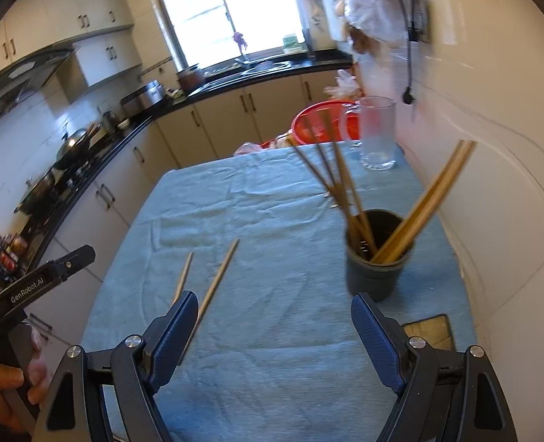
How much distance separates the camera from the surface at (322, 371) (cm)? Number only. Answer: 23.1
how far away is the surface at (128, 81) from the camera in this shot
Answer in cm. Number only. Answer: 165.6
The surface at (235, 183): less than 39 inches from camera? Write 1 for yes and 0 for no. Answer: 1
